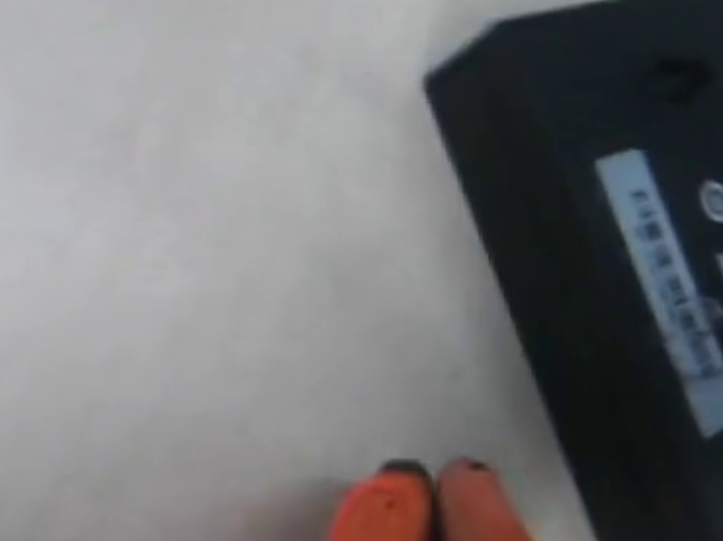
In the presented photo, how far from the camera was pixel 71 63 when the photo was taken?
12.1 cm

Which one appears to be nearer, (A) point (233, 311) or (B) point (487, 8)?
(A) point (233, 311)

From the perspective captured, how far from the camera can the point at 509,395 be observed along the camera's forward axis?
0.139 meters

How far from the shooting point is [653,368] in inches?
4.83

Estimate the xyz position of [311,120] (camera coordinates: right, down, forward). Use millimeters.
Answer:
(-7, -21, 135)

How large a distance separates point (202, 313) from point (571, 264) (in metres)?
0.048

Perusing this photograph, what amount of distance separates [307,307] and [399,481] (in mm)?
30

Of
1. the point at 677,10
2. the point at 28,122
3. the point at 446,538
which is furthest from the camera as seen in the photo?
the point at 677,10

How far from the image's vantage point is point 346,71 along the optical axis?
0.455 ft

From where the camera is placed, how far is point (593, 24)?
130 millimetres

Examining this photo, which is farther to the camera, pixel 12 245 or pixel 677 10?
pixel 677 10

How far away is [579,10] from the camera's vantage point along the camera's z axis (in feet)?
0.426

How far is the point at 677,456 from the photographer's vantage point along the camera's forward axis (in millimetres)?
122

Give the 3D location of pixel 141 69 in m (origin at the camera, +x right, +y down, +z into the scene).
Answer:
(-0.028, -0.026, 0.125)

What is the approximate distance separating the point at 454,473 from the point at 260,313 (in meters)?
0.033

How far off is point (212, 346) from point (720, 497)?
0.223 ft

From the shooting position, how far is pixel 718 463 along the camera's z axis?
4.84 inches

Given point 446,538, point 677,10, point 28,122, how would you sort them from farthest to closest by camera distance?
point 677,10 > point 28,122 > point 446,538

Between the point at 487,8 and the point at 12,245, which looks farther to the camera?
the point at 487,8

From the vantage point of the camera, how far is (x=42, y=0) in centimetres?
12.1

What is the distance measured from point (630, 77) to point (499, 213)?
0.026m

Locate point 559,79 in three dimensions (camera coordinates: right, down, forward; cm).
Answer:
(2.6, -2.5, 12.6)
